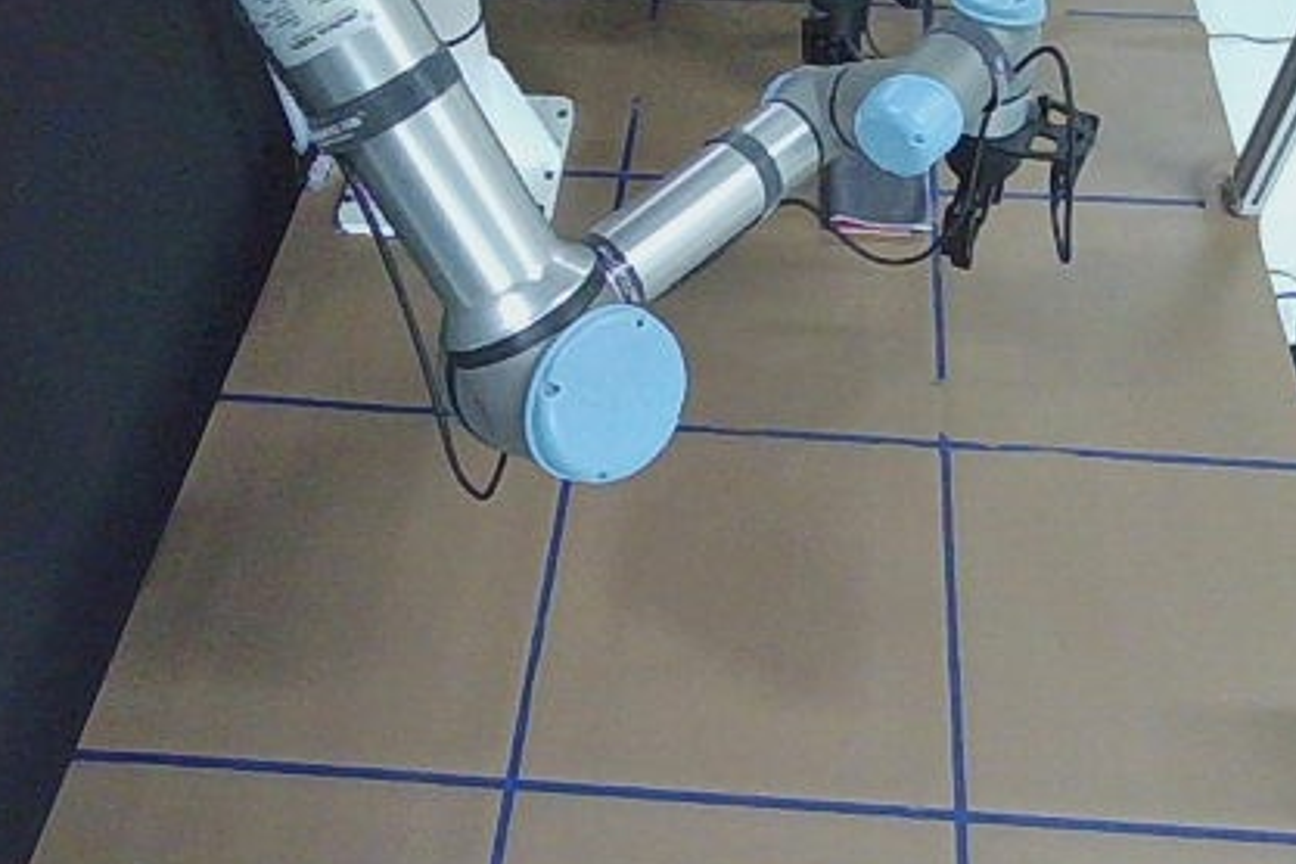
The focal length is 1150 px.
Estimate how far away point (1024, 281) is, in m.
1.383
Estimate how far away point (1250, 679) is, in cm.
108.3
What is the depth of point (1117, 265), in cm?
139.4
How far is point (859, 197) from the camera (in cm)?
143.8
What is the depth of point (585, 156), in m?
1.510
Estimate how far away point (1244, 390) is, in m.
1.282
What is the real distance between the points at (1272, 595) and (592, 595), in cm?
67.2
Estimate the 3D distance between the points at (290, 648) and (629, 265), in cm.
51.6
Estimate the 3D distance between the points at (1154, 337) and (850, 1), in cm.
54.3
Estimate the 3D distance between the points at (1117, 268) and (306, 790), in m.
1.065
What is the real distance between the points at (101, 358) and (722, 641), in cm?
70.7
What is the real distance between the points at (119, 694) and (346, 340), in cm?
45.4
